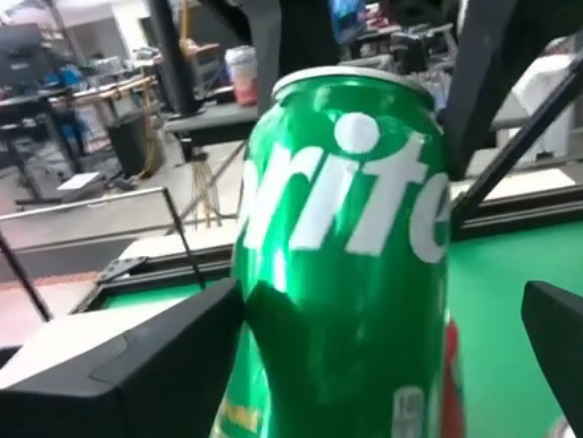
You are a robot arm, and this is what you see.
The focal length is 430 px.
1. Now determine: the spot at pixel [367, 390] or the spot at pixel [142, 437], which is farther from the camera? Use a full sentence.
When the spot at pixel [367, 390] and the spot at pixel [142, 437] are compared by camera distance, the farther is the spot at pixel [367, 390].
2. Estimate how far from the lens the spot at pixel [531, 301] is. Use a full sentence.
The spot at pixel [531, 301] is at a depth of 9.6 centimeters.
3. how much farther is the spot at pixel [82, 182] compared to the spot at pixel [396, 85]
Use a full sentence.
The spot at pixel [82, 182] is farther from the camera than the spot at pixel [396, 85] by 406.6 centimeters.
